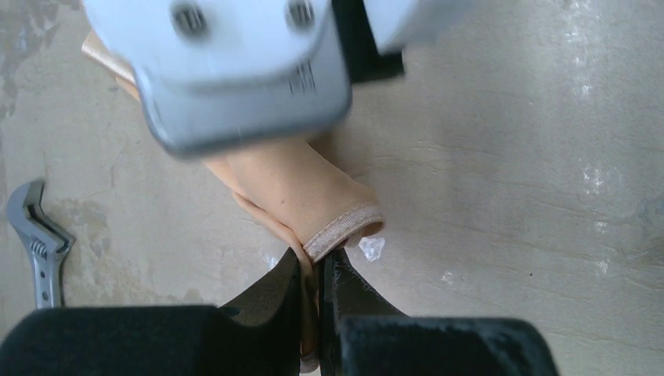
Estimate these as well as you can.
the surface at (516, 283) z distance from camera: 19 centimetres
more distant: the peach-orange napkin at (294, 184) or the surface at (409, 29): the peach-orange napkin at (294, 184)
the surface at (402, 268) depth value: 21 centimetres
camera proximity the surface at (128, 146) vs the surface at (446, 202): the surface at (446, 202)
